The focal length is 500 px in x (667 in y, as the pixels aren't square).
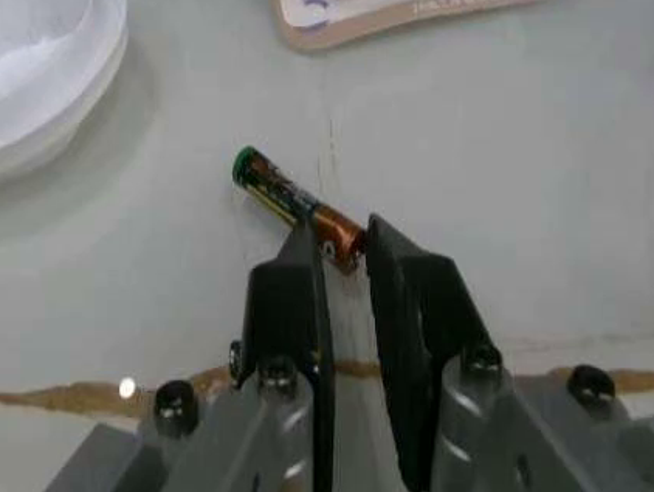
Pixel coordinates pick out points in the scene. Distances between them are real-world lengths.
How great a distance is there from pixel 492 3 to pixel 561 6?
0.024 meters

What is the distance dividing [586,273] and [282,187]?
79mm

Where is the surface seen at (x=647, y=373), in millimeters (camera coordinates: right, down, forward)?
(70, 21, 114)

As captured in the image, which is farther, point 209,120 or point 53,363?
point 209,120

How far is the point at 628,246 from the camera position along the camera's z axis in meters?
0.131

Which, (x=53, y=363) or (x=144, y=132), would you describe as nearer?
(x=53, y=363)

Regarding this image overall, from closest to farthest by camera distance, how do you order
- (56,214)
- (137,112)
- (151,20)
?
(56,214) < (137,112) < (151,20)

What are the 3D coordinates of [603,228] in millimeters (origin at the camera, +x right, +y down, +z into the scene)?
(71, -3, 134)

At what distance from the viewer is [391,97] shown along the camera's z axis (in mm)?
165

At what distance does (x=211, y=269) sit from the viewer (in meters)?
0.133

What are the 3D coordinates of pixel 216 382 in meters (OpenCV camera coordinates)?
(-0.027, 0.025, 0.121)

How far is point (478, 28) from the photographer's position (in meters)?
0.180

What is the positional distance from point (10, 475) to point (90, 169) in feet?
0.247

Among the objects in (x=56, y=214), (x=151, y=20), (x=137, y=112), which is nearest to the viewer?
(x=56, y=214)

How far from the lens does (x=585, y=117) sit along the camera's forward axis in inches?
6.10

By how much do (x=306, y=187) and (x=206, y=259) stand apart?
0.033 metres

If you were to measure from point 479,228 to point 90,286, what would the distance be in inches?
4.18

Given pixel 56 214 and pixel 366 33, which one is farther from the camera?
pixel 366 33

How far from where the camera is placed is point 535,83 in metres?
0.164

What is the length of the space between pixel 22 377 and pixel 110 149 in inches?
2.52

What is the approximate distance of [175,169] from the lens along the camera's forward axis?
15.3cm

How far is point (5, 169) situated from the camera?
143mm

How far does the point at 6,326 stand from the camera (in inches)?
4.99
